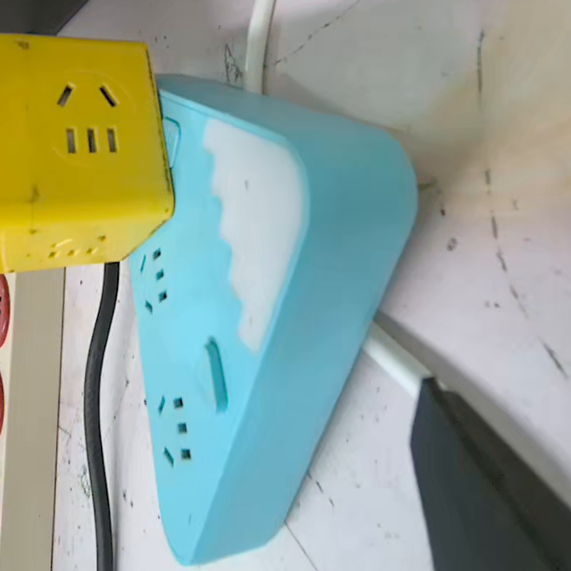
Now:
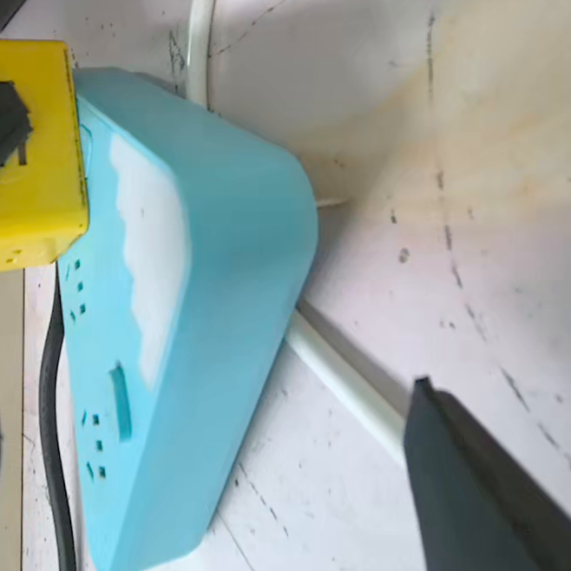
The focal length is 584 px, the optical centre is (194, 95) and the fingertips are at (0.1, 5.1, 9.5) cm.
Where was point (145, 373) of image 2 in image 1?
[245, 344]
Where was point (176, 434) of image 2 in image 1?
[272, 407]
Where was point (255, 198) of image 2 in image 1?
[362, 170]
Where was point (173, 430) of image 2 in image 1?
[270, 404]
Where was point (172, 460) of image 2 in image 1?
[266, 435]
